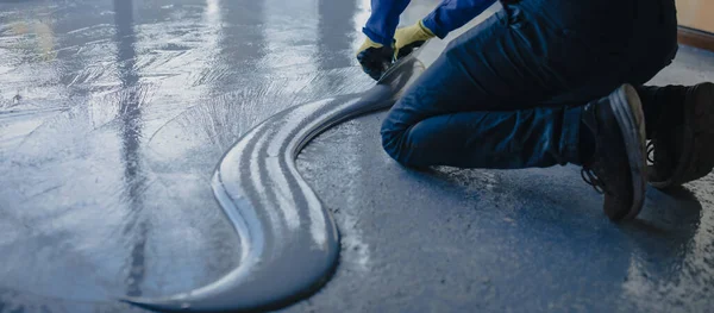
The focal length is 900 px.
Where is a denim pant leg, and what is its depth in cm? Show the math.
Location: (487, 104)
Opposite edges: (382, 139), (580, 61)
Apparent size = √((580 - 382)² + (139 - 61)²) = 213 px
Real size ≈ 45.6 cm
Depth = focal length · real size / apparent size = 900 · 45.6 / 213 = 192.7 cm
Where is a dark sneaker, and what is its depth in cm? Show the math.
Location: (617, 151)
Opposite edges: (614, 91), (620, 219)
Apparent size = √((620 - 614)² + (219 - 91)²) = 128 px
Real size ≈ 25.2 cm
Depth = focal length · real size / apparent size = 900 · 25.2 / 128 = 177.2 cm
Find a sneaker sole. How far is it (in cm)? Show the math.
Location: (632, 141)
Opposite edges: (626, 85), (638, 213)
Apparent size = √((638 - 626)² + (213 - 85)²) = 129 px
Real size ≈ 24.9 cm
Depth = focal length · real size / apparent size = 900 · 24.9 / 129 = 173.7 cm
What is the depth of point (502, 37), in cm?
189.8
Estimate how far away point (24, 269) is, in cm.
162.3
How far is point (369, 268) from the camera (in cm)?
168.1
